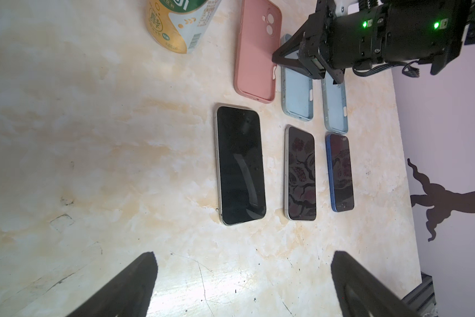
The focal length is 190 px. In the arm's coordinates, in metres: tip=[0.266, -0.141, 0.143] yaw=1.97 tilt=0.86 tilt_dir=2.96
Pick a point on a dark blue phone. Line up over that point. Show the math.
Dark blue phone: pixel (338, 155)
Spot straight below the gripper: (178, 230)
Error right in the image ≈ 0.314 m
Error up in the image ≈ 0.115 m
Image right, in the arm's axes = (cos(yaw), sin(yaw)) = (cos(1.97), sin(1.97)) = (-0.389, 0.921)
Image up, in the arm's axes = (-sin(yaw), cos(yaw)) = (-0.921, -0.389)
Move = error right · image right + error up · image up = 0.314 · (-0.389, 0.921) + 0.115 · (-0.921, -0.389) = (-0.228, 0.244) m
New position = tip + move = (0.266, -0.141) + (-0.228, 0.244) = (0.038, 0.103) m
Distance to move = √((-0.228)² + 0.244²) = 0.334 m
Lined up already (within 0.02 m)? 0.334 ≥ 0.02, so no
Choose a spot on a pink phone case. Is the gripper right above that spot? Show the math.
Pink phone case: pixel (257, 43)
Spot straight below the gripper: (178, 230)
Error right in the image ≈ 0.104 m
Error up in the image ≈ 0.263 m
Image right, in the arm's axes = (cos(yaw), sin(yaw)) = (cos(1.97), sin(1.97)) = (-0.389, 0.921)
Image up, in the arm's axes = (-sin(yaw), cos(yaw)) = (-0.921, -0.389)
Move = error right · image right + error up · image up = 0.104 · (-0.389, 0.921) + 0.263 · (-0.921, -0.389) = (-0.283, -0.007) m
New position = tip + move = (0.266, -0.141) + (-0.283, -0.007) = (-0.017, -0.148) m
Distance to move = √((-0.283)² + (-0.007)²) = 0.283 m
Lined up (within 0.02 m)? 0.283 ≥ 0.02, so no
